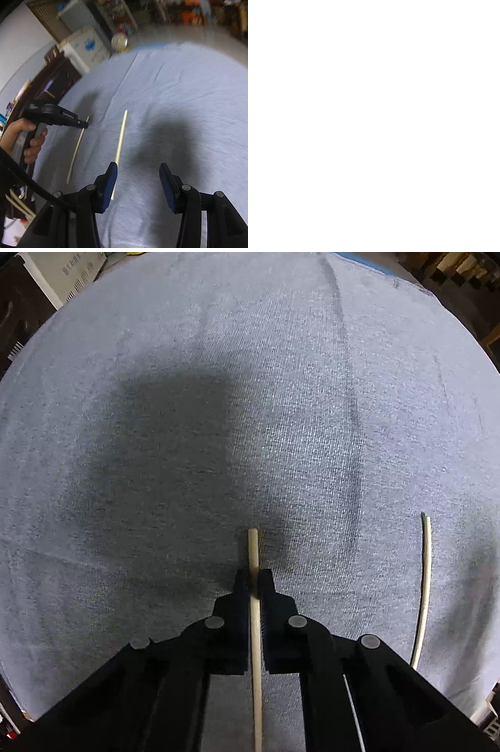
Determine the distance from the point at (130, 227) to the fan seen at (119, 40).
Approx. 252.3 centimeters.

Next, the distance between the point at (93, 190) and the white chest freezer seen at (85, 49).
Approx. 191.4 centimeters.

How far does the camera sit from the fan seen at (119, 40)?
Approx. 188.9 centimeters.

The white chest freezer seen at (85, 49) — depth?
Approx. 146.2 centimeters.

